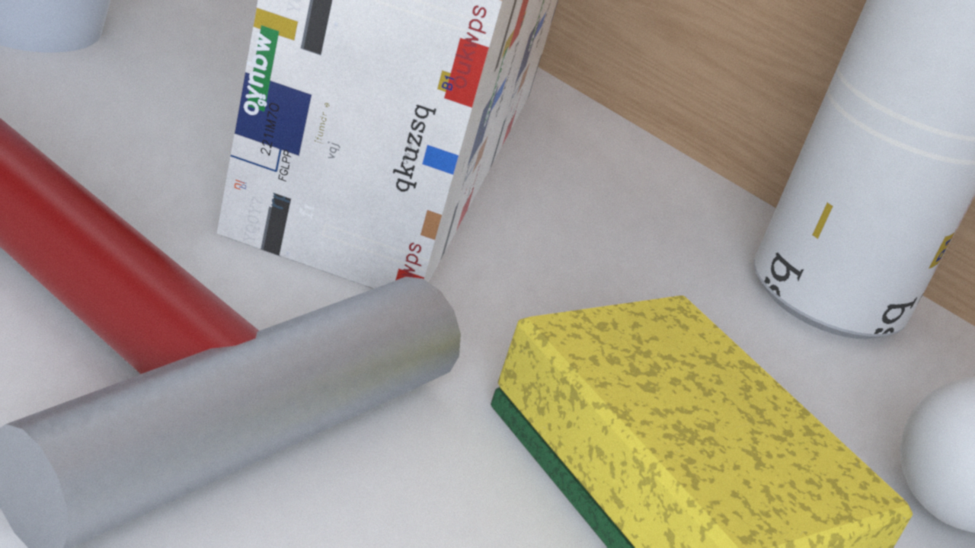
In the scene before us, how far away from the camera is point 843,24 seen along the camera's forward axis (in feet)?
1.434

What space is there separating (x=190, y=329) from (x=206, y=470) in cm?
3.6

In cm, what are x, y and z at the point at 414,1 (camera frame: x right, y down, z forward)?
(-1.8, -6.7, 31.3)

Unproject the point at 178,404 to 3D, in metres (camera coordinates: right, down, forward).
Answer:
(-0.062, 0.026, 0.254)

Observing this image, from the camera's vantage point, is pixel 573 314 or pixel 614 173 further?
pixel 614 173

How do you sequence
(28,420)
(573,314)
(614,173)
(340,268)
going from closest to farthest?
(28,420)
(573,314)
(340,268)
(614,173)

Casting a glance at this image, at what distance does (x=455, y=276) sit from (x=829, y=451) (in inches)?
4.89

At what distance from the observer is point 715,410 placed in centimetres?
29.7

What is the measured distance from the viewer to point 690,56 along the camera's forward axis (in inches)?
18.88

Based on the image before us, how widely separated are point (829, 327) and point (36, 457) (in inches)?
9.85

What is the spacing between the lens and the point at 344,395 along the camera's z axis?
28.5 cm

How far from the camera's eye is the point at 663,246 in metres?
0.423

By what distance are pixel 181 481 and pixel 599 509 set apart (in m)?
0.095

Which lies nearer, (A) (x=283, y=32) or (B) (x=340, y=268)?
(A) (x=283, y=32)

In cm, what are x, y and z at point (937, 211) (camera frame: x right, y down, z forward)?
(13.2, -1.9, 37.6)

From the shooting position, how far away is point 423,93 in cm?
32.4

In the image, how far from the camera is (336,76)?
0.327 metres

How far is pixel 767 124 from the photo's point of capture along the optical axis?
465mm

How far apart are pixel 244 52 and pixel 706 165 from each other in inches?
6.99

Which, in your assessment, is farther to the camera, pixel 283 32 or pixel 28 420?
pixel 283 32

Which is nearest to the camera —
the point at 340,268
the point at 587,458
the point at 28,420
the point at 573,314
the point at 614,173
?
the point at 28,420

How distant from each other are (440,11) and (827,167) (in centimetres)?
13.7

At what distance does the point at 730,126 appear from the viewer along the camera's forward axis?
0.476m
